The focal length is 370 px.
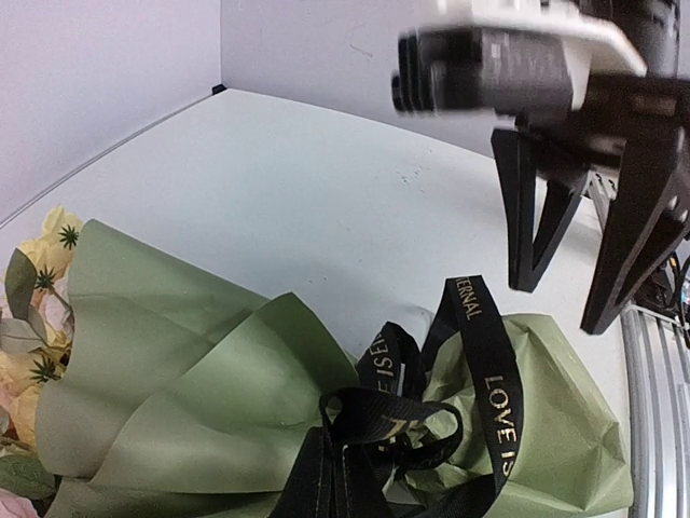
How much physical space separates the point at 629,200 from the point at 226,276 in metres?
0.296

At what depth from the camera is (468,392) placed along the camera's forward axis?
16.2 cm

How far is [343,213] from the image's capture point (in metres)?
0.399

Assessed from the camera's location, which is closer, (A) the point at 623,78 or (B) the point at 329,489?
(B) the point at 329,489

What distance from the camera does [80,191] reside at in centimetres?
39.2

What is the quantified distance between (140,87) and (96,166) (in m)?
0.183

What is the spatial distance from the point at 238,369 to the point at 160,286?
0.076 m

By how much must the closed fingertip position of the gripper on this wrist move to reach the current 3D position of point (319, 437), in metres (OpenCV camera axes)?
(-0.004, -0.006, -0.011)

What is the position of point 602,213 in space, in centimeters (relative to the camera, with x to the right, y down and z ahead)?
(40.3, -5.9, 45.4)

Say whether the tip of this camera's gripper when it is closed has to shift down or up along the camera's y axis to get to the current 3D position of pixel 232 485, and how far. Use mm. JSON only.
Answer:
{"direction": "down", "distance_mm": 41}

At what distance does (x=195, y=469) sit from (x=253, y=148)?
443 mm

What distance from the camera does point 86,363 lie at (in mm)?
163

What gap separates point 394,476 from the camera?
147 millimetres

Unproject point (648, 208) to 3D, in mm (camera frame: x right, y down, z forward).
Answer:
(104, -14, 91)

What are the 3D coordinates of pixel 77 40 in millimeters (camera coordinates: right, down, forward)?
(-367, -300, 370)

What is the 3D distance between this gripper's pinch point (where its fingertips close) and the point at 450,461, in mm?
89

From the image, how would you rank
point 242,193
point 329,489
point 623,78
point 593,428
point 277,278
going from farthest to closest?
point 242,193 > point 277,278 > point 593,428 > point 623,78 > point 329,489

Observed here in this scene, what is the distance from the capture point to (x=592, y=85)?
4.08 inches

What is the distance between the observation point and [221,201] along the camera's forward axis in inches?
15.58

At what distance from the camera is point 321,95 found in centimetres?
64.1

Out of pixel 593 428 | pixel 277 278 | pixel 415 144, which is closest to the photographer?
pixel 593 428

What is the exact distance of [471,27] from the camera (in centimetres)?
7.0

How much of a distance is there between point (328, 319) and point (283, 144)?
12.05 inches

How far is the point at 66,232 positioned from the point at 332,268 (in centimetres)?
23.6

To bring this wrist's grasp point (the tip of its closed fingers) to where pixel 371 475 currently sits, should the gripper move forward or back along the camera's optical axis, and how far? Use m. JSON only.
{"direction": "back", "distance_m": 0.027}

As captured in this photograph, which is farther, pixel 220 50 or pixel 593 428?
pixel 220 50

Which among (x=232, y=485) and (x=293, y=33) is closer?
(x=232, y=485)
